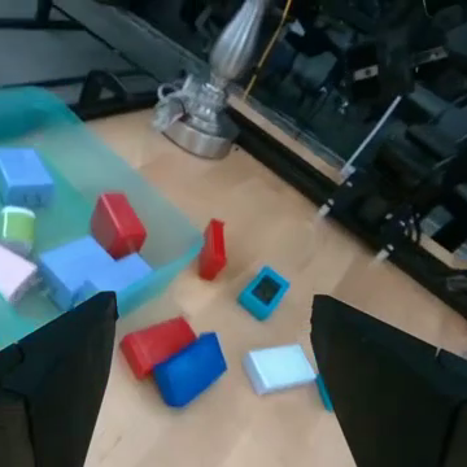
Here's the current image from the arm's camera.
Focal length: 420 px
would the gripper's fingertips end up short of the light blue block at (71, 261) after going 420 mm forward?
Nope.
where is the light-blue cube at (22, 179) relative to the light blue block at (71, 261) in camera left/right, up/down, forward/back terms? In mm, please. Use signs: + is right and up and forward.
-60, 74, 55
